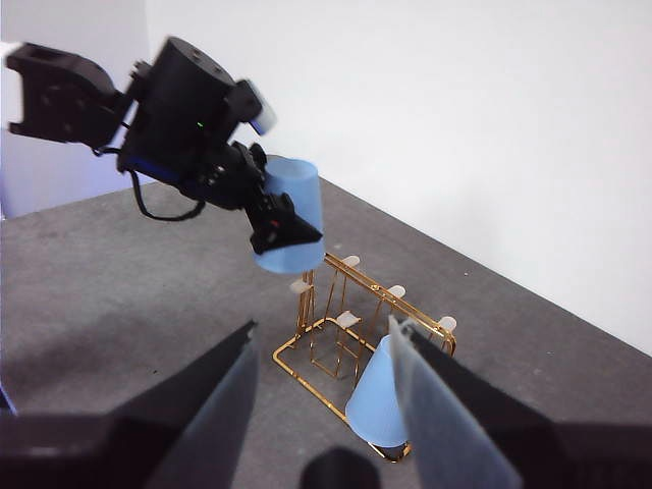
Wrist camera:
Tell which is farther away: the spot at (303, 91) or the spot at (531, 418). the spot at (303, 91)
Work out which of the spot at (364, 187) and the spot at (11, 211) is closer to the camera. the spot at (364, 187)
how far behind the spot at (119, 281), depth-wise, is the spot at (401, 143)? 201 millimetres
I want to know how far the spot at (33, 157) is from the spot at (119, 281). 867 millimetres
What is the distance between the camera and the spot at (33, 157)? 1351 millimetres
